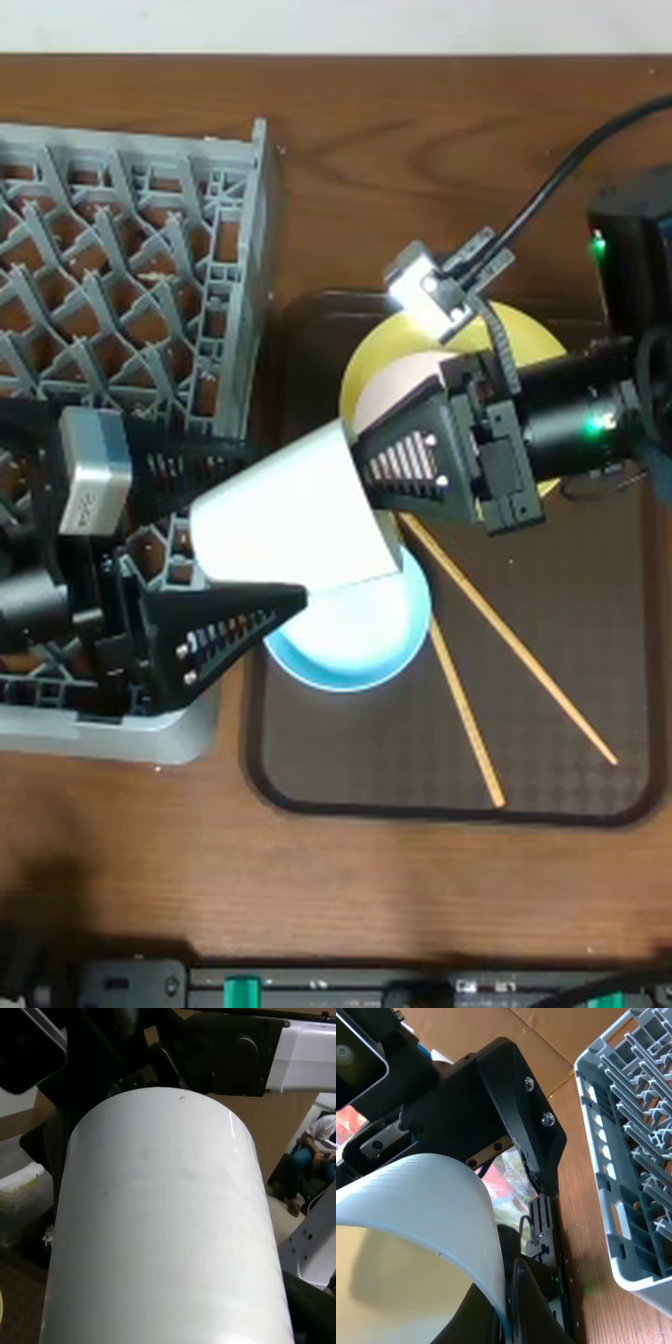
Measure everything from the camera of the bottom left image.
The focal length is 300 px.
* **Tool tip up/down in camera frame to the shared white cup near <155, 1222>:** up
